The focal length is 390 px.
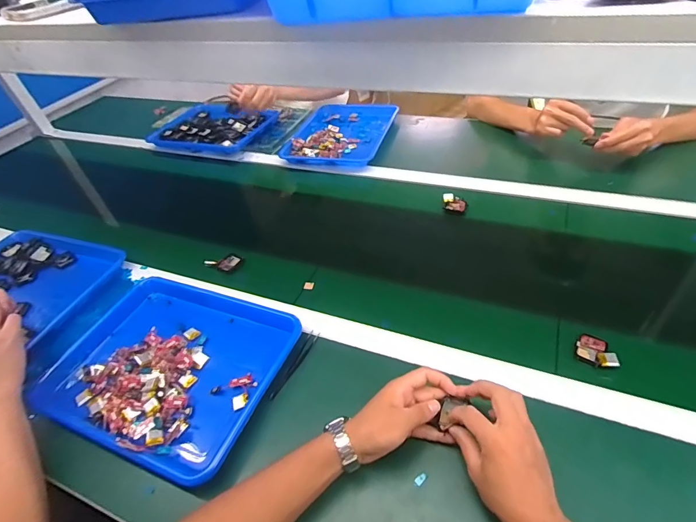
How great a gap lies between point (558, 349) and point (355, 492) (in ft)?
1.060

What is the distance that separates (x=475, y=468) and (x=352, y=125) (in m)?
0.916

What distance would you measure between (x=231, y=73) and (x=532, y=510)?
0.496 meters

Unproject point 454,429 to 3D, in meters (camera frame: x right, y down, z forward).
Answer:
(0.121, 0.190, 0.434)

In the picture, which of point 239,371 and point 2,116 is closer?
point 239,371

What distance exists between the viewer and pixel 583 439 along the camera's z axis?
0.445 metres

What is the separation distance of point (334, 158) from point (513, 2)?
705 mm

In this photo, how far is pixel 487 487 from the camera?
0.372m

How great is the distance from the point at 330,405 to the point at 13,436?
1.260 feet

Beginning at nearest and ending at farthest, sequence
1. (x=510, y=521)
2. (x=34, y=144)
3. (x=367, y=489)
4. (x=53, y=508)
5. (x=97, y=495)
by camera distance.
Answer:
1. (x=510, y=521)
2. (x=367, y=489)
3. (x=53, y=508)
4. (x=97, y=495)
5. (x=34, y=144)

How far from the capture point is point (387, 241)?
0.817 meters

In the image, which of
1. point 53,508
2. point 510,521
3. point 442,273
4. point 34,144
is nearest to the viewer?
point 510,521

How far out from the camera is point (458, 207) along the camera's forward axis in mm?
760

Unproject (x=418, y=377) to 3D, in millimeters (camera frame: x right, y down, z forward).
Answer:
(83, 136, 451)

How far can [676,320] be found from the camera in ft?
2.534

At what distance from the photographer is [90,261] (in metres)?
0.779

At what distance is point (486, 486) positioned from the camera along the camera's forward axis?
0.373m

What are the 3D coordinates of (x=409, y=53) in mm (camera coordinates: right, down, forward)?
(50, -167, 314)

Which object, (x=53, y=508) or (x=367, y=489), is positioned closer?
(x=367, y=489)

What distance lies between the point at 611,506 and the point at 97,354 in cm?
72.1

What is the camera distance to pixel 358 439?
41.1 cm

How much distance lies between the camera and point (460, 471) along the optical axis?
43.0 centimetres

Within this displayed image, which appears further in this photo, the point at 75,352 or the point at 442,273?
the point at 442,273
